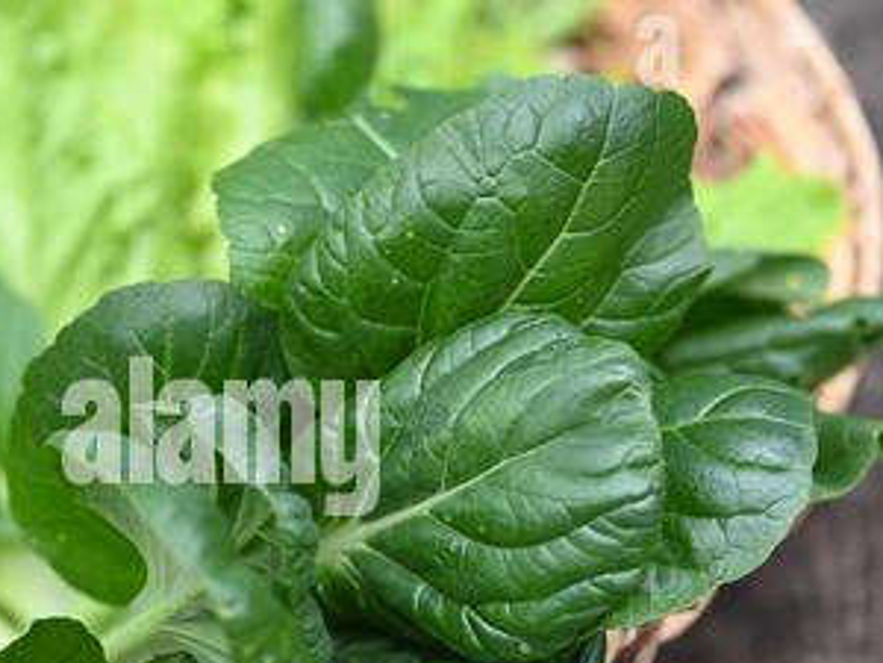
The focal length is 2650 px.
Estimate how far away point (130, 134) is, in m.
0.832
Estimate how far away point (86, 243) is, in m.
0.833
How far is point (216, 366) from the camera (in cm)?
67.7
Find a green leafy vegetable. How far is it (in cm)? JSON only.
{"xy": [504, 231], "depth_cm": 66.0}
